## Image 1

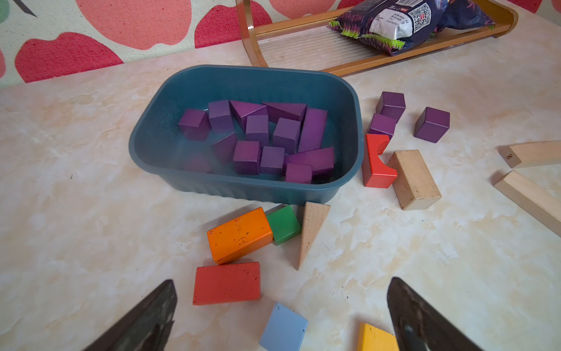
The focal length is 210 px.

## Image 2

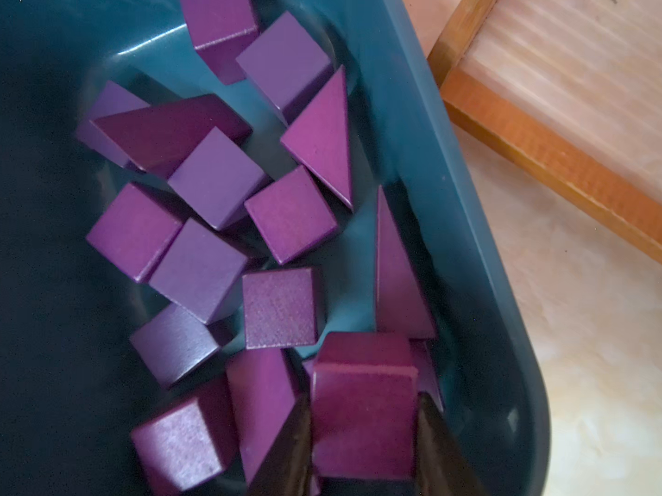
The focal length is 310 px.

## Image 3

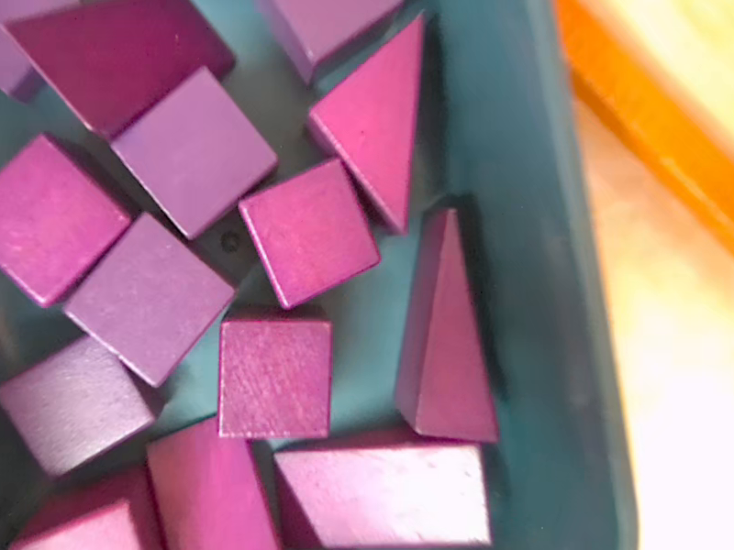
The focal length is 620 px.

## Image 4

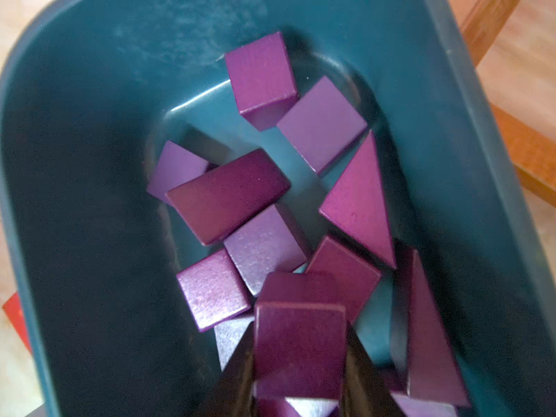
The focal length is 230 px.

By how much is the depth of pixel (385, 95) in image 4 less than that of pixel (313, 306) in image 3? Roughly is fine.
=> 3 in
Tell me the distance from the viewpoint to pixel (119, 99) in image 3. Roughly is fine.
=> 6 in
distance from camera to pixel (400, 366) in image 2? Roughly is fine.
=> 3 in
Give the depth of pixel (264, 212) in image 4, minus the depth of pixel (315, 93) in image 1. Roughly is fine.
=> -7 in
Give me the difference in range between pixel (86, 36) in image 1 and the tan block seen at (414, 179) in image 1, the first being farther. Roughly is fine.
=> 6 in
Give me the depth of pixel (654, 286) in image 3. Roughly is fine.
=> 9 in
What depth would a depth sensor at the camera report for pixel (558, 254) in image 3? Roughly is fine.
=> 6 in
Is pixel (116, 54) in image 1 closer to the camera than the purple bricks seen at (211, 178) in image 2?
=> no
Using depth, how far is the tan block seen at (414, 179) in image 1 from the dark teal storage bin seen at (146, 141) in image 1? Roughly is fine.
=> 12 in
